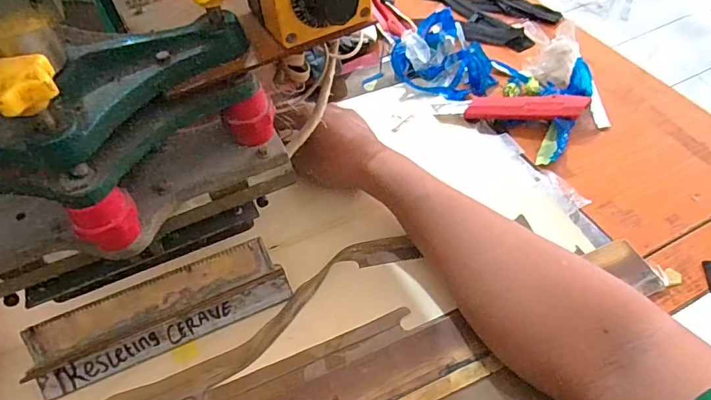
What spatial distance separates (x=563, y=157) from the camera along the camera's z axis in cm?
52.0

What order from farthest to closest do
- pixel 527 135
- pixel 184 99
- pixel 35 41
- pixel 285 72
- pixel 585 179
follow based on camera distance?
1. pixel 527 135
2. pixel 585 179
3. pixel 285 72
4. pixel 184 99
5. pixel 35 41

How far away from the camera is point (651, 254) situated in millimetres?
439

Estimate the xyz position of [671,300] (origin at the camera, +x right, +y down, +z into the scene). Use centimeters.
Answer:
(27.2, 8.6, 41.0)

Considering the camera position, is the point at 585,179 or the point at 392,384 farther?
the point at 585,179

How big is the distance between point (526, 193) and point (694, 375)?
0.779 feet

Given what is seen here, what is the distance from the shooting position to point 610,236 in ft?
1.497

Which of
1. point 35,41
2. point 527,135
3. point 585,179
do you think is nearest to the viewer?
point 35,41

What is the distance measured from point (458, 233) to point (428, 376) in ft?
0.380

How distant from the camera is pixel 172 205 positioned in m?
0.370

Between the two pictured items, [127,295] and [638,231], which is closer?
[127,295]

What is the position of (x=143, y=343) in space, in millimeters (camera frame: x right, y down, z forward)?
(-174, 119, 411)

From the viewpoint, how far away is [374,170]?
17.52 inches

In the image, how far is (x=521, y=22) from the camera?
69.0 centimetres

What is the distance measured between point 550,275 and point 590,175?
20.2 cm

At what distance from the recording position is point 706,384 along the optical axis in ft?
0.924

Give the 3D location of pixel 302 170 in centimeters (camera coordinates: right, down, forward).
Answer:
(-5.3, -2.9, 50.8)

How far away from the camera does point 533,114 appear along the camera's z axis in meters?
0.543

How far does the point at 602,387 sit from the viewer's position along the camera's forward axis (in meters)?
0.315

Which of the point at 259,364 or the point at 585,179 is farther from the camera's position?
the point at 585,179

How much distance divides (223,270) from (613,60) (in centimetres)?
53.6

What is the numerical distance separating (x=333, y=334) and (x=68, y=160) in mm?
229

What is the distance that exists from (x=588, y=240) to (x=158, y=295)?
0.380 m
